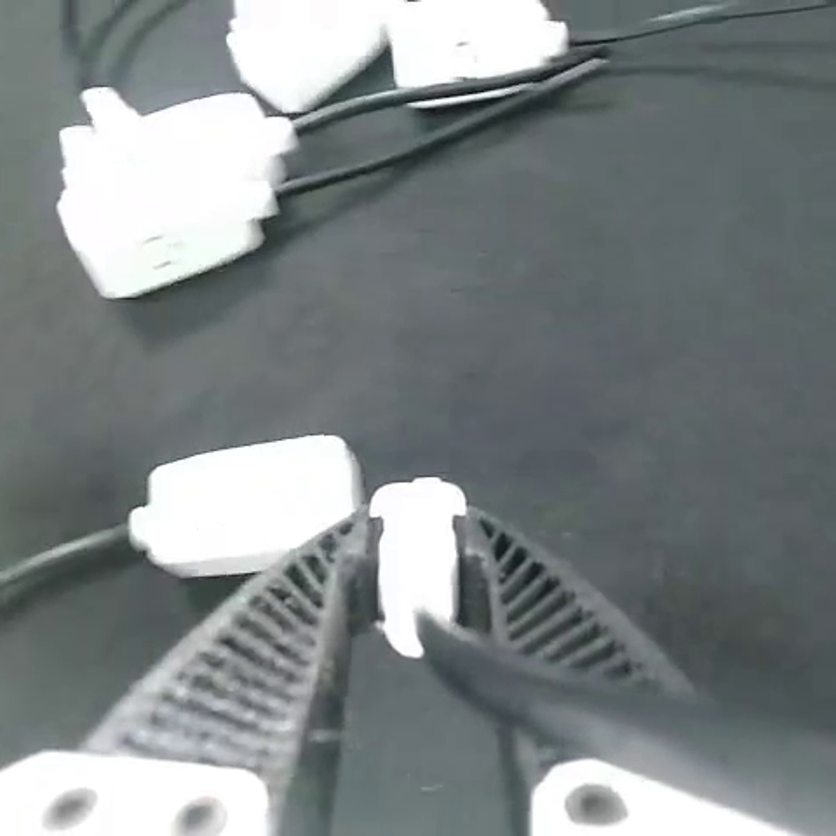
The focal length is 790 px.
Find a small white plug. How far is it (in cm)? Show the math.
Position in the image: (417, 519)
Edges: (378, 567), (458, 567)
Size in the image = 458 − 378 = 80 px
Physical size ≈ 1.2 cm
Distance from the camera = focal length × physical size / size in the image = 790 × 1.2 / 80 = 11.8 cm
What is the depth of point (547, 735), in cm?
7.9
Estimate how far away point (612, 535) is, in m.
0.208
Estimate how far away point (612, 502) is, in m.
0.211
